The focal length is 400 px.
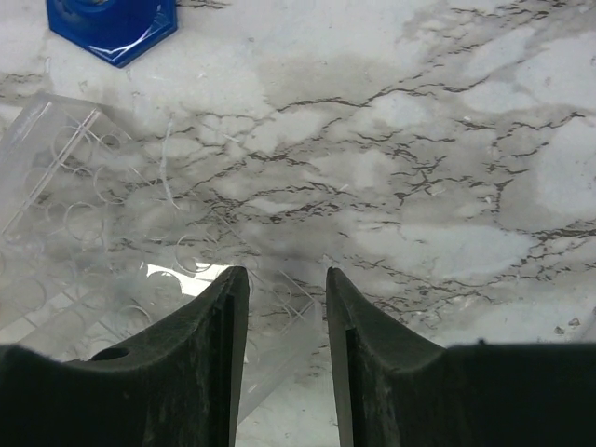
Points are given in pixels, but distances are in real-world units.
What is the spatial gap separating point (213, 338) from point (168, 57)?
0.125 meters

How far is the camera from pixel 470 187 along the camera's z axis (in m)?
0.169

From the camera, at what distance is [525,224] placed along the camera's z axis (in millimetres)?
170

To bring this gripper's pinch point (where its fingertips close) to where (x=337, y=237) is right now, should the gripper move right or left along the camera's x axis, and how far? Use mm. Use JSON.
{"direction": "right", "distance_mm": 21}

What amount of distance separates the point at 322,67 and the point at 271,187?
5.3 centimetres

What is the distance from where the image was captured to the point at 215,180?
0.174 metres

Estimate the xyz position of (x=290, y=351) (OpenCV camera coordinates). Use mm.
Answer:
(-4, 60, 187)

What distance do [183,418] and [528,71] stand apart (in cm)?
17.1

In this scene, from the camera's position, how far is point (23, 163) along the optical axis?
17.7cm

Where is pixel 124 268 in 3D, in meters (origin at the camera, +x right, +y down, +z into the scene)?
(-0.079, 0.021, 0.184)

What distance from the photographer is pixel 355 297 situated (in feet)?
0.361

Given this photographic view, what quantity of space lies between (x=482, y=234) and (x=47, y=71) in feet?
0.646

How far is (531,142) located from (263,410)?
0.557ft

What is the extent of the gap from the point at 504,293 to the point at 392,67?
0.356 ft

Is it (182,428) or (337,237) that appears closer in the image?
(182,428)

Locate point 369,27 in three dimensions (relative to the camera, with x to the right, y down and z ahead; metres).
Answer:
(0.028, -0.077, 0.159)

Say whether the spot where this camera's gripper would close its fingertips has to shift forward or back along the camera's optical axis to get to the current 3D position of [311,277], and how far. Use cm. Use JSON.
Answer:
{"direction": "forward", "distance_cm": 3.1}

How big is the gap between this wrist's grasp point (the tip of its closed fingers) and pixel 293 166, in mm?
49

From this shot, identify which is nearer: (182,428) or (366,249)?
(182,428)

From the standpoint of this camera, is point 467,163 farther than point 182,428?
Yes

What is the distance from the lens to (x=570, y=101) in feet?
0.525

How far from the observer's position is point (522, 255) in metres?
0.173

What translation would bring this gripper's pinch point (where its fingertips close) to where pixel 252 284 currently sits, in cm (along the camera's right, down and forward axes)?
(-1.6, 0.8, 3.3)

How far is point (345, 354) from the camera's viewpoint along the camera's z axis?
8.0 centimetres

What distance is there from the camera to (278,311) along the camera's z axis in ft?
0.603
